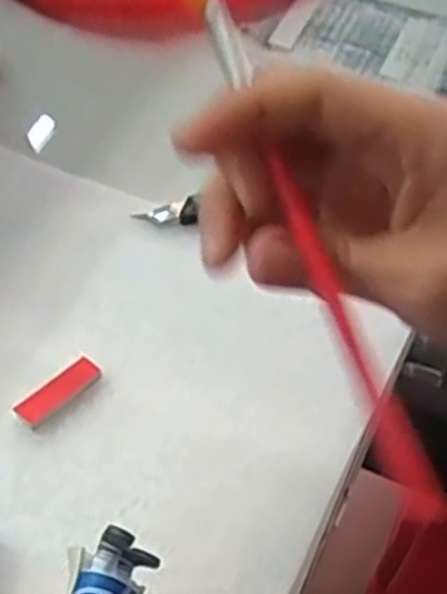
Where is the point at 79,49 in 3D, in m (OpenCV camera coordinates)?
(-0.085, -0.147, 0.543)

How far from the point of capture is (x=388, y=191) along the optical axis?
0.255m

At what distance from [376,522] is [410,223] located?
2.700ft

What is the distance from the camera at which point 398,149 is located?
0.235m

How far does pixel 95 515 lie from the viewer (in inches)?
12.84

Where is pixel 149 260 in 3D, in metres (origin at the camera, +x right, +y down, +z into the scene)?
(-0.033, -0.016, 0.400)

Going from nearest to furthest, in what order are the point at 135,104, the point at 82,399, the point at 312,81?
the point at 312,81
the point at 82,399
the point at 135,104

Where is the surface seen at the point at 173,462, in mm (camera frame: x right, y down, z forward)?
(-20, 66, 341)

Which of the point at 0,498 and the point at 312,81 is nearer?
the point at 312,81

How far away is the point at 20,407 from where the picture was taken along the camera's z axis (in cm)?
35.3

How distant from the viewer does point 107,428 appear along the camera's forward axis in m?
0.350

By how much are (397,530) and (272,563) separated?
740 millimetres

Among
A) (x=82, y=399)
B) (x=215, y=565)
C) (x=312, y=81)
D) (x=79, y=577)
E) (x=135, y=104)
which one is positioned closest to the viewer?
(x=312, y=81)

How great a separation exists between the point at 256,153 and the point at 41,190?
0.220 metres

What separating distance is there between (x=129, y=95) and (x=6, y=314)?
0.677ft

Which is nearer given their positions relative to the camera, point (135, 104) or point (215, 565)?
point (215, 565)

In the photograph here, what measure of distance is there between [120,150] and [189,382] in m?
0.238

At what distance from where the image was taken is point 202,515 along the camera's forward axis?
1.064 feet

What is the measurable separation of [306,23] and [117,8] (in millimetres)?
113

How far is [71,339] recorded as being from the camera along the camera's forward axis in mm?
379

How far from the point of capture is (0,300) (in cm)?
39.6

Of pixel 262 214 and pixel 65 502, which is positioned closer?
pixel 262 214

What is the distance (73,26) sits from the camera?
555mm
